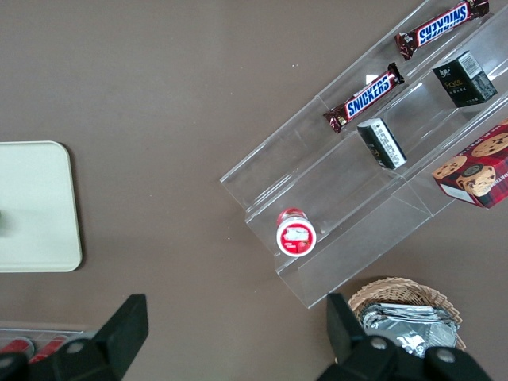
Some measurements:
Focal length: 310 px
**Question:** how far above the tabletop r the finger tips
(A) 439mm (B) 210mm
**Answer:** A

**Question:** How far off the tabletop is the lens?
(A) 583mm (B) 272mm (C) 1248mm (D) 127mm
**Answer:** A

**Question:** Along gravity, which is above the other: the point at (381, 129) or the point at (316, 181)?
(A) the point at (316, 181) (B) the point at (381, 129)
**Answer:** B

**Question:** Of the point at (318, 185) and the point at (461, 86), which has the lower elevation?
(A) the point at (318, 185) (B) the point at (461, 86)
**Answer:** A

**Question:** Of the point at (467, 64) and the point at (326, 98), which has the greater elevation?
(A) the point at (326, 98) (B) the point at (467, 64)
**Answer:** B

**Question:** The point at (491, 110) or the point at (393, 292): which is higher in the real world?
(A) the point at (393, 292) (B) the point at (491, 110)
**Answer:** B

